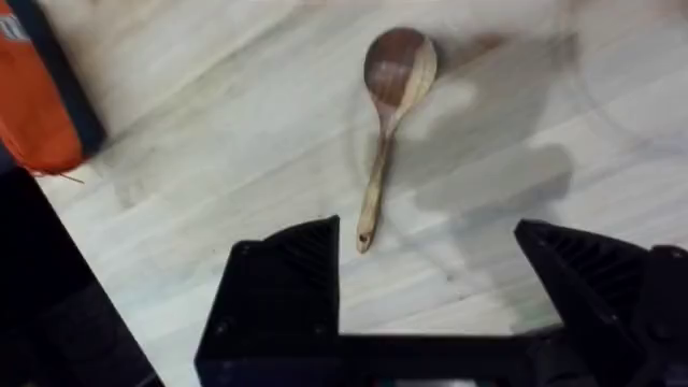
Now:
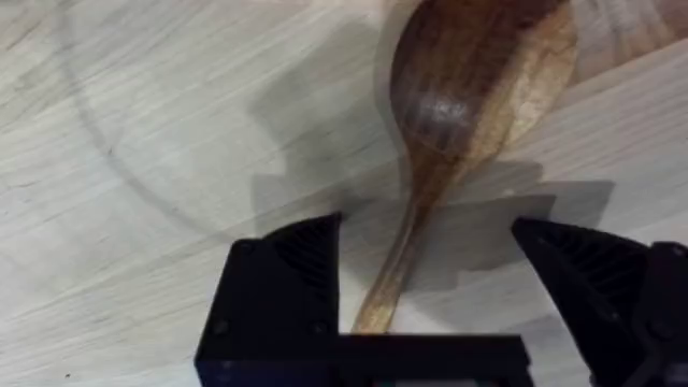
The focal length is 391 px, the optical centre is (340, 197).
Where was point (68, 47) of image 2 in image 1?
[246, 72]
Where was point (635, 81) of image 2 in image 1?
[477, 67]
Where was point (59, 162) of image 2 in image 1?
[234, 122]
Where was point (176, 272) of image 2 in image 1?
[274, 180]
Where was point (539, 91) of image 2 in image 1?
[426, 72]
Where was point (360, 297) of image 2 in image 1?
[363, 196]
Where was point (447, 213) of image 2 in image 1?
[402, 141]
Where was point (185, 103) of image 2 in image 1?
[285, 92]
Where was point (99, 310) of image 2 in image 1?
[236, 205]
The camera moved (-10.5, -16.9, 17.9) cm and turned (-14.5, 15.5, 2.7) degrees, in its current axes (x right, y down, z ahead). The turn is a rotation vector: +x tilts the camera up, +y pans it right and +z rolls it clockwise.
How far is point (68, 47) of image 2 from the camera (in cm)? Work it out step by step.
Match in image 1: (246, 72)
Lens distortion: small
Without the rotation = (246, 72) rotated by (14.5, -15.5, -2.7) degrees = (89, -66)
Disparity in y = -66 - 47 = -113 px
Pixels from centre = -66 - 197 = -263 px
Depth = (focal length · move down - pixels from centre · move ahead) / disparity = (391 · (-16.9) - (-263) · 17.9) / (-113) = (-6607.9 - (-4707.7)) / (-113) = -1900.2 / (-113) = 16.8 cm
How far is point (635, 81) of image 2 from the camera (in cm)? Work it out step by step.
Match in image 1: (477, 67)
Lens distortion: small
Without the rotation = (477, 67) rotated by (14.5, -15.5, -2.7) degrees = (366, -49)
Disparity in x = 366 - 635 = -269 px
Pixels from centre = 366 - 340 = 26 px
Depth = (focal length · move right - pixels from centre · move ahead) / disparity = (391 · (-10.5) - 26 · 17.9) / (-269) = (-4105.5 - 465.4) / (-269) = -4570.9 / (-269) = 17.0 cm
